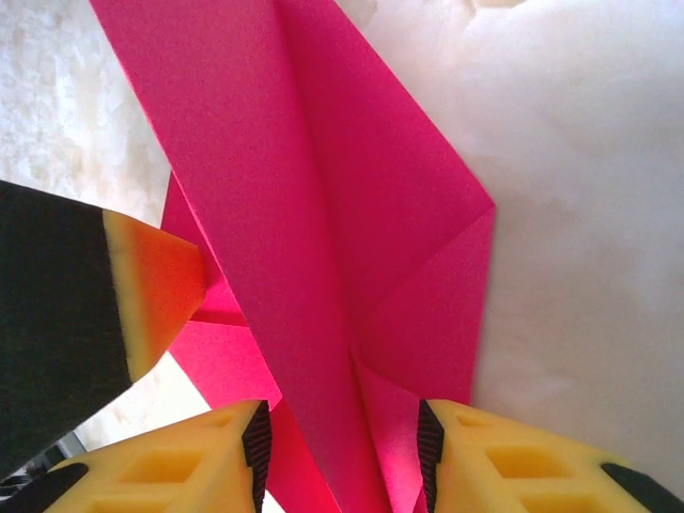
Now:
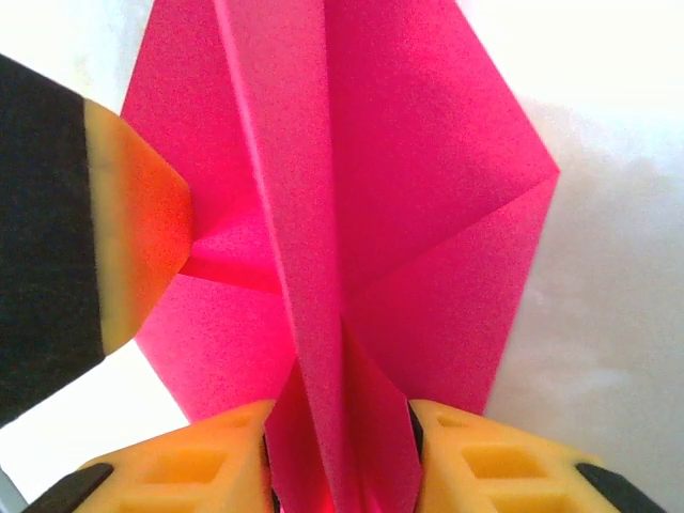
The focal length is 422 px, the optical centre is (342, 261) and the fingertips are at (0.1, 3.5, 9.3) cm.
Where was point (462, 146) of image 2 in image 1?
[418, 195]
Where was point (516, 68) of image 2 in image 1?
[453, 129]
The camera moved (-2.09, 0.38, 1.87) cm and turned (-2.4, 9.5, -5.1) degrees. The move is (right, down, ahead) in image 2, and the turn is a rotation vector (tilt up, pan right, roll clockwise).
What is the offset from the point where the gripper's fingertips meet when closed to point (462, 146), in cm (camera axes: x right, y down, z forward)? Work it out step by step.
Match in image 1: (418, 195)
Lens distortion: small
Corrected for the turn = (418, 195) rotated by (2.4, -9.5, 5.1) degrees = (354, 182)
Shift in x = 354 − 462 = -108 px
Pixels from centre = 354 − 342 = 12 px
Depth = (focal length × move right − pixels from centre × move ahead) ÷ shift = (422 × (-2.09) − 12 × 1.87) ÷ (-108) = (-881.98 − 22.44) ÷ (-108) = -904.42 ÷ (-108) = 8.4 cm
Right of the camera = (x − centre x) × depth ÷ focal length = (462 − 342) × 8.4 ÷ 422 = 2.4 cm
Down from the camera = (y − centre y) × depth ÷ focal length = (146 − 261) × 8.4 ÷ 422 = -2.3 cm
Offset = (right, down, depth) − fingertips = (2.4, -2.3, 8.4) − (0.1, 3.5, 9.3) = (2.3, -5.8, -0.9) cm
Between the fingers? no
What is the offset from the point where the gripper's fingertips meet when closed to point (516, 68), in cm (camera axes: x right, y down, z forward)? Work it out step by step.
Match in image 1: (453, 129)
Lens distortion: small
Corrected for the turn = (453, 129) rotated by (2.4, -9.5, 5.1) degrees = (393, 121)
Shift in x = 393 − 516 = -123 px
Pixels from centre = 393 − 342 = 51 px
Depth = (focal length × move right − pixels from centre × move ahead) ÷ shift = (422 × (-2.09) − 51 × 1.87) ÷ (-123) = (-881.98 − 95.37) ÷ (-123) = -977.35 ÷ (-123) = 7.9 cm
Right of the camera = (x − centre x) × depth ÷ focal length = (516 − 342) × 7.9 ÷ 422 = 3.3 cm
Down from the camera = (y − centre y) × depth ÷ focal length = (68 − 261) × 7.9 ÷ 422 = -3.6 cm
Offset = (right, down, depth) − fingertips = (3.3, -3.6, 7.9) − (0.1, 3.5, 9.3) = (3.2, -7.1, -1.4) cm
Between the fingers? no
